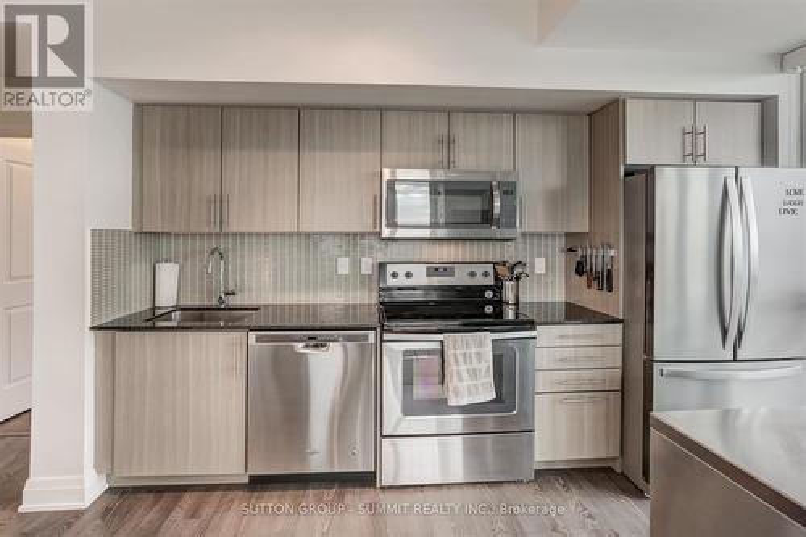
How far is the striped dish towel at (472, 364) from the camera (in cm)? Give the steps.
Edges: (468, 333), (468, 405)
Actual size ≈ 37.8 cm
Size in the image = 405 − 333 = 72 px
Focal length ≈ 500 px
Distance from the camera = focal length × actual size ÷ size in the image = 500 × 37.8 ÷ 72 = 262.5 cm
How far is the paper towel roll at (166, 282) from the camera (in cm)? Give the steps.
Edges: (167, 261), (165, 308)
Actual size ≈ 29.5 cm
Size in the image = √((167 − 165)² + (308 − 261)²) = 47 px
Distance from the camera = focal length × actual size ÷ size in the image = 500 × 29.5 ÷ 47 = 313.8 cm
